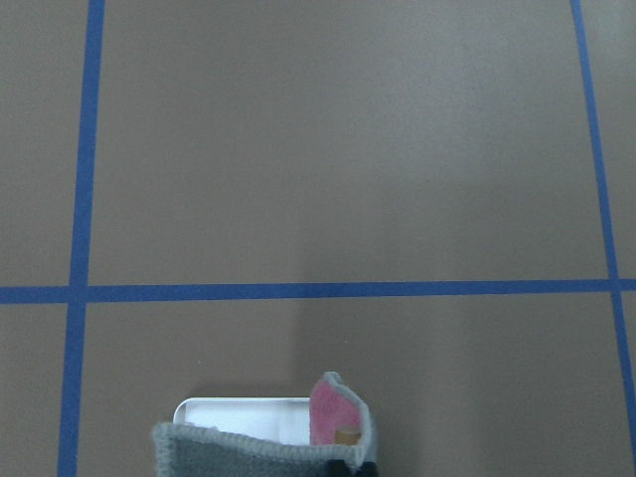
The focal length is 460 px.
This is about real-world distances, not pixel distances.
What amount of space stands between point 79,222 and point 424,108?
25.9 cm

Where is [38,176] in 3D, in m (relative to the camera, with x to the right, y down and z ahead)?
(-0.172, -0.040, 0.283)

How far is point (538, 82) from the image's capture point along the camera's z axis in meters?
0.395

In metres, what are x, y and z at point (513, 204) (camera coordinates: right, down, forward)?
(0.154, -0.029, 0.367)

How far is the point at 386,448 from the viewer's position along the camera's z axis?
307mm

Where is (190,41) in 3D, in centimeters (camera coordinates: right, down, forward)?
(-9.0, -14.0, 32.3)

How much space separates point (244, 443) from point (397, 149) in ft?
0.785

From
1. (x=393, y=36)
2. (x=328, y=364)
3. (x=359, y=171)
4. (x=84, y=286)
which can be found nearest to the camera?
(x=84, y=286)

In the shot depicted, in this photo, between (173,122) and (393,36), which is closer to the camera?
(173,122)

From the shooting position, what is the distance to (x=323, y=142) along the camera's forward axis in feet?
1.098

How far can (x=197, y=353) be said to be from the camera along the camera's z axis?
0.288 meters

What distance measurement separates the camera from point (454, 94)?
371 mm

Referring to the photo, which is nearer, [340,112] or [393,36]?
[340,112]

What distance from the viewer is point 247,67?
330mm

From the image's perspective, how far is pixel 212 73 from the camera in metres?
0.323

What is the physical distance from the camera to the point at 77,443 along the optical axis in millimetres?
263

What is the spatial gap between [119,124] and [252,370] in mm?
181

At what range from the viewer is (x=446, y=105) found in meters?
0.367

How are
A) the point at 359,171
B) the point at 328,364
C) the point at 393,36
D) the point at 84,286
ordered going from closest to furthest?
the point at 84,286 → the point at 328,364 → the point at 359,171 → the point at 393,36

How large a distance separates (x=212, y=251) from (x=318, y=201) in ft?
0.267

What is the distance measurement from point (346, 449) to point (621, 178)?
363 mm

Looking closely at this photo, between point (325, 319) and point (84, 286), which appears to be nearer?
point (84, 286)

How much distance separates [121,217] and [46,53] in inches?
4.66
